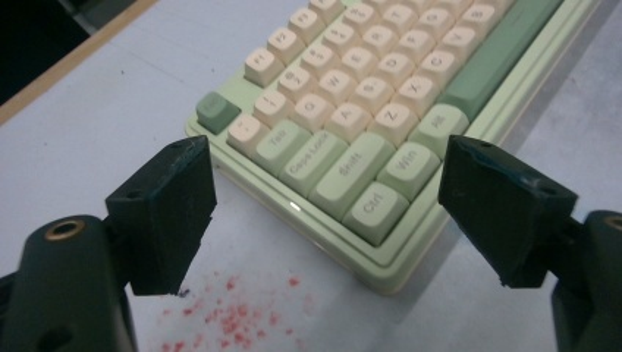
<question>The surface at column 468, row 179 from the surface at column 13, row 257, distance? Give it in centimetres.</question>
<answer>27.0 cm</answer>
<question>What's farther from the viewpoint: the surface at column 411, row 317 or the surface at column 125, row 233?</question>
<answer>The surface at column 411, row 317</answer>
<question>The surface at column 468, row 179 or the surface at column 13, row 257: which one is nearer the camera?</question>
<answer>The surface at column 468, row 179</answer>
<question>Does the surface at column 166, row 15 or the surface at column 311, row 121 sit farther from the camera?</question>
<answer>The surface at column 166, row 15</answer>
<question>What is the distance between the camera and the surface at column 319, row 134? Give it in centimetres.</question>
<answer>14.8 cm</answer>
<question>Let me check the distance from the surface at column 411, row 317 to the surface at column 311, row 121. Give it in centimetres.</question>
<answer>9.6 cm</answer>
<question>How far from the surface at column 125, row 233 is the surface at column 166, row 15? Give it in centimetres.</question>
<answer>33.4 cm</answer>
